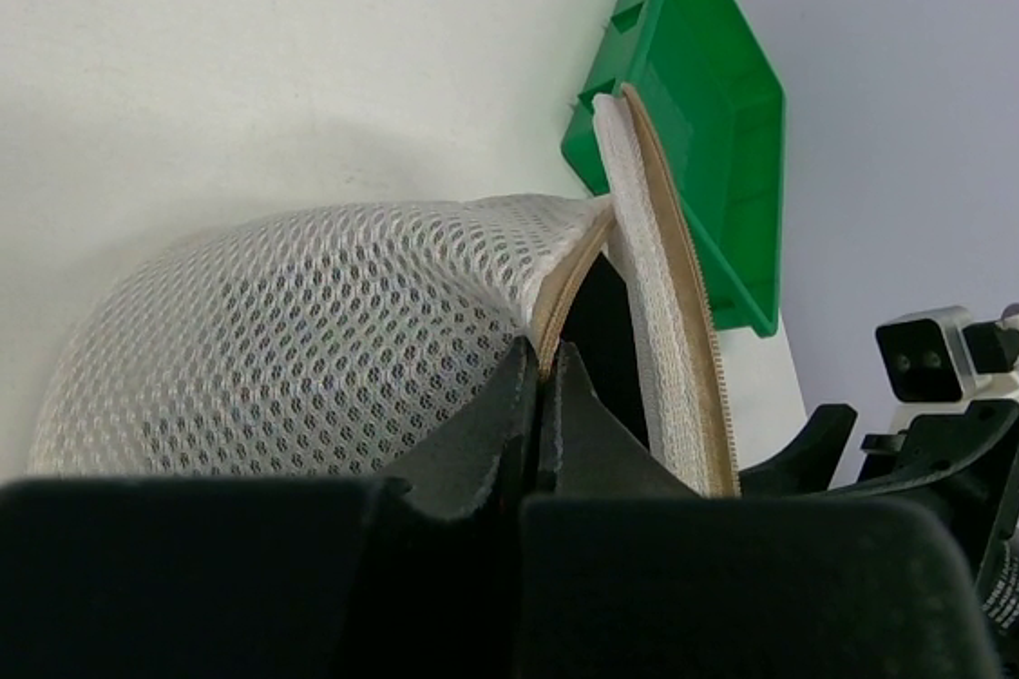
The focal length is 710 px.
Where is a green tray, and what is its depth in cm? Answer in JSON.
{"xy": [677, 42], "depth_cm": 75.0}
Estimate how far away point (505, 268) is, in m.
0.14
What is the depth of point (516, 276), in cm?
14.2
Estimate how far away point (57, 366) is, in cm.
22.0
